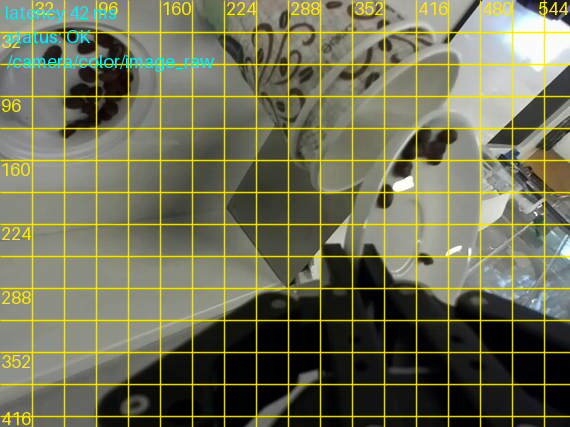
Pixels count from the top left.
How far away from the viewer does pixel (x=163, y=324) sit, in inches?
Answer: 13.3
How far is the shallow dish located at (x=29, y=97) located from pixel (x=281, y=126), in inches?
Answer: 5.3
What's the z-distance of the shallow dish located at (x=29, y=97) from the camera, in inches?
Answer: 8.8
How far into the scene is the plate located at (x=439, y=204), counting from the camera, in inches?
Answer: 8.6
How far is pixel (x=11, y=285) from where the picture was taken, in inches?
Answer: 11.5
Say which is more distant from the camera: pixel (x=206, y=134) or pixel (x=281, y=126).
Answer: pixel (x=206, y=134)
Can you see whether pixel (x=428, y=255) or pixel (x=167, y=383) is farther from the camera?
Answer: pixel (x=428, y=255)
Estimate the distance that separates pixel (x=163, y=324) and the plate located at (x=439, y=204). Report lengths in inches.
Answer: 9.0
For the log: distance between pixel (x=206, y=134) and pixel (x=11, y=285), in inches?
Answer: 6.9
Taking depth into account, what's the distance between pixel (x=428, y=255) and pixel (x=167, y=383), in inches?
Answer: 6.6
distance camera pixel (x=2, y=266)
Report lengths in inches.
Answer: 11.6
